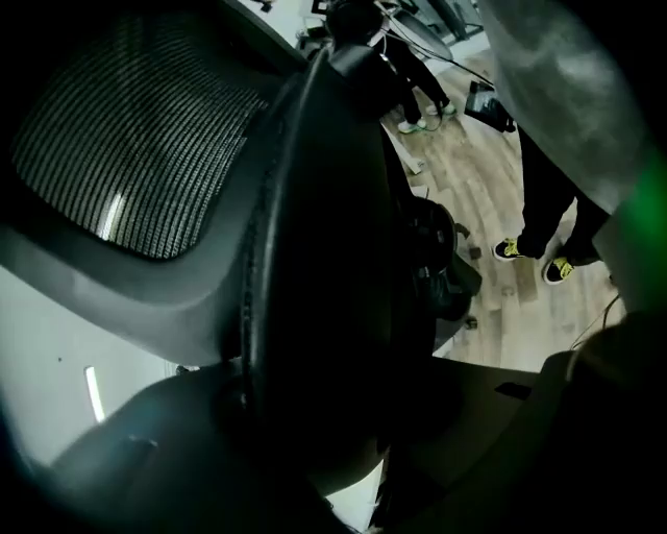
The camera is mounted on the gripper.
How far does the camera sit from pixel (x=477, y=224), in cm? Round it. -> About 69 cm
